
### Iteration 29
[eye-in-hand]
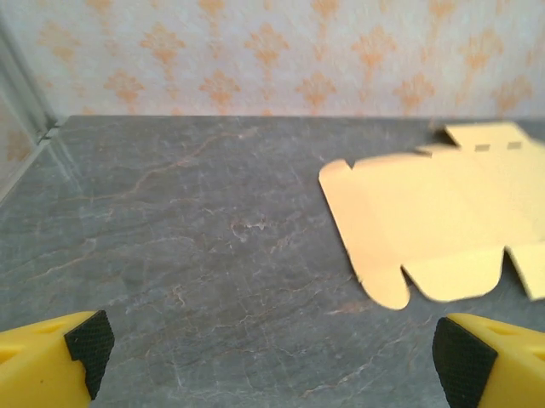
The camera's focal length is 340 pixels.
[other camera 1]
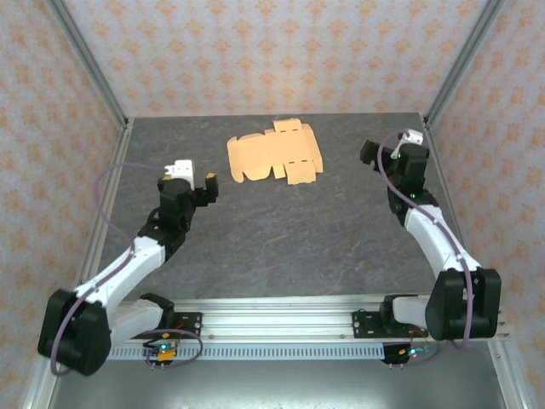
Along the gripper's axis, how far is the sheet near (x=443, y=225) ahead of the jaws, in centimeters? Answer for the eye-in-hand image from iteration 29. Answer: 22.5

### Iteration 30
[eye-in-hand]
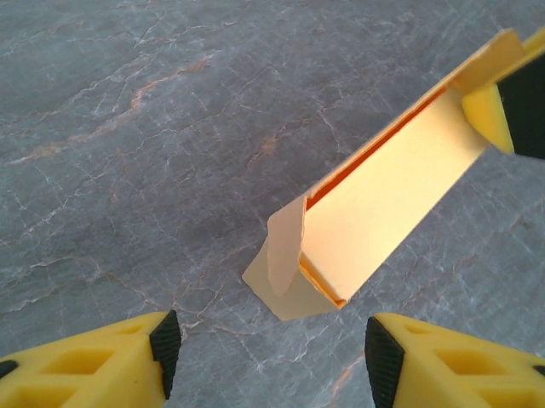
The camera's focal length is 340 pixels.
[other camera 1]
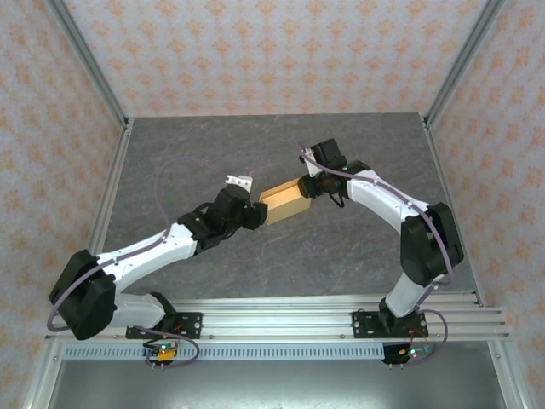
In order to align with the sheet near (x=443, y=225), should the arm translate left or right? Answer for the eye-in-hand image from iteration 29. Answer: right
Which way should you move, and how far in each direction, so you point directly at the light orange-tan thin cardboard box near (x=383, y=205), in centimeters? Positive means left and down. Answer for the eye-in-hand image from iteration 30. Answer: (-4.9, -0.7)
